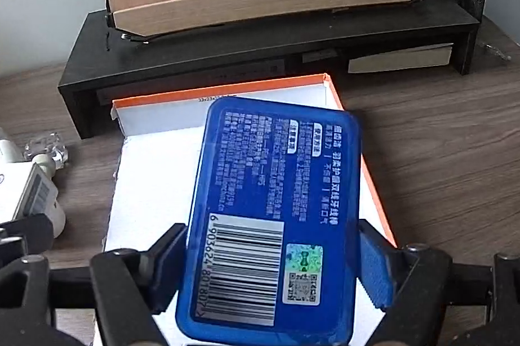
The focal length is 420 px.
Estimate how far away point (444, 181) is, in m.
0.375
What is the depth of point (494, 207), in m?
0.346
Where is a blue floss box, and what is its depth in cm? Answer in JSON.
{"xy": [272, 245], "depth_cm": 12.2}
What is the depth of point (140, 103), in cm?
43.3
